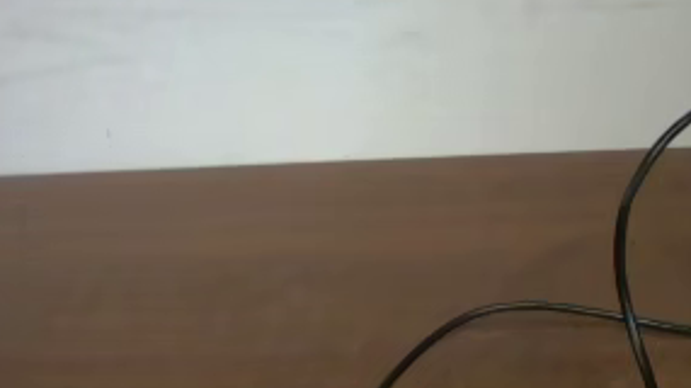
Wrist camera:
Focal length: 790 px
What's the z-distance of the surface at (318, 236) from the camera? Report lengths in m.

0.545 meters from the camera.

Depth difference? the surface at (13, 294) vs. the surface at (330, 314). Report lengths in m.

About 0.080 meters.

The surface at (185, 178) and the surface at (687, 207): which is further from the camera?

Farther: the surface at (185, 178)

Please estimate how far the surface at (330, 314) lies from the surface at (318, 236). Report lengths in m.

0.096 meters

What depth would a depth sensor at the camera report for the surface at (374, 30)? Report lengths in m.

Roughly 0.604 meters.

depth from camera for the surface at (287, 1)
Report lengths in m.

About 0.610 meters.

